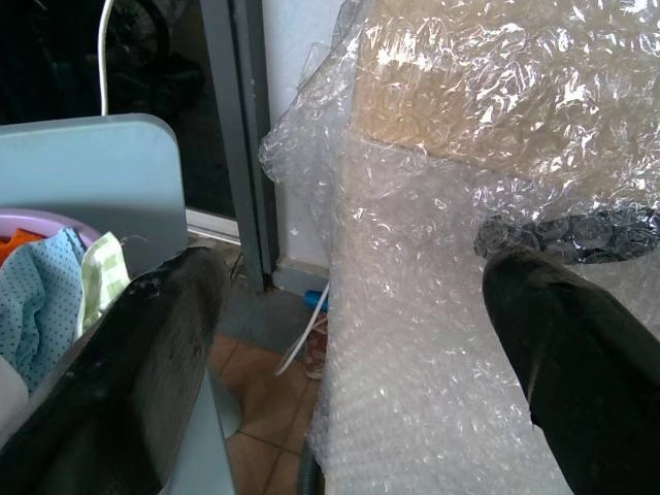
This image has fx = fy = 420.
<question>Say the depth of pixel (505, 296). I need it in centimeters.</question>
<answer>9.1 cm</answer>
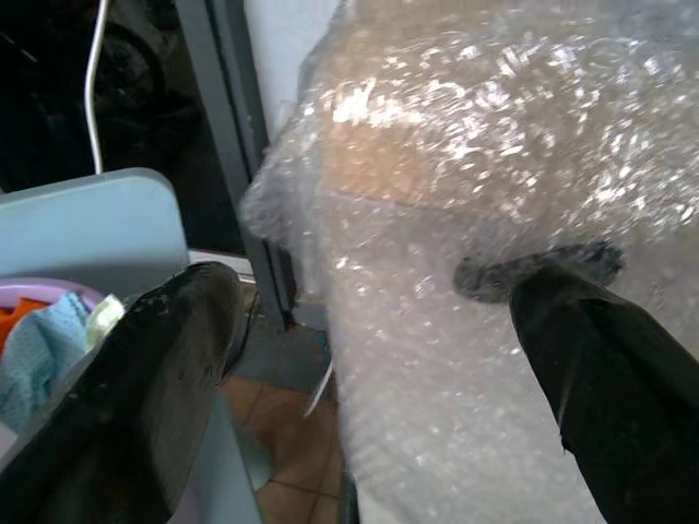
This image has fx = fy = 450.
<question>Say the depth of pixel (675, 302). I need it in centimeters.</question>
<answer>11.5 cm</answer>
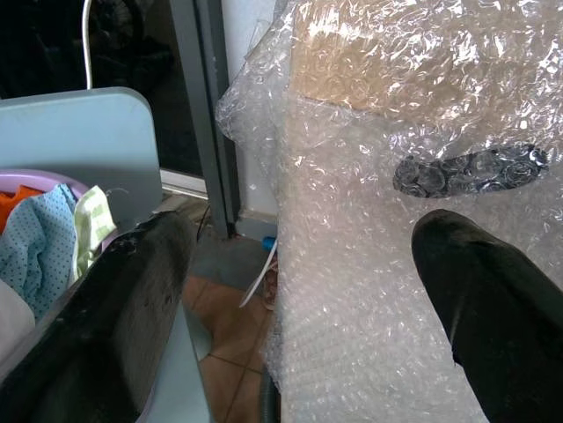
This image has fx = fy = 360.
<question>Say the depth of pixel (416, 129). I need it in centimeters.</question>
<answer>13.3 cm</answer>
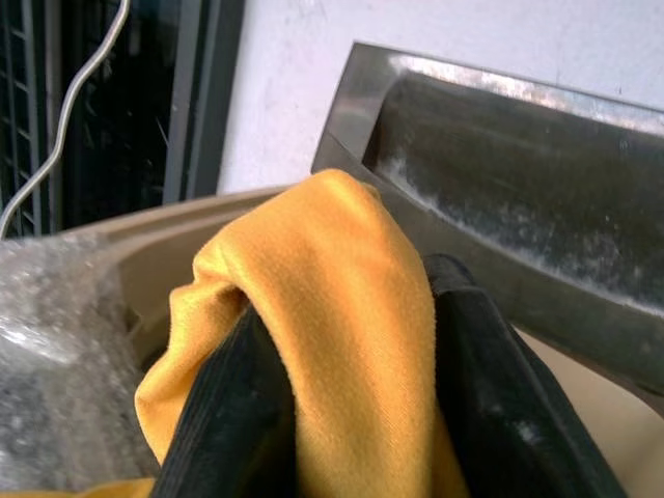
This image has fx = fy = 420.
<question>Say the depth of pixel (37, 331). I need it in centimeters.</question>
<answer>17.3 cm</answer>
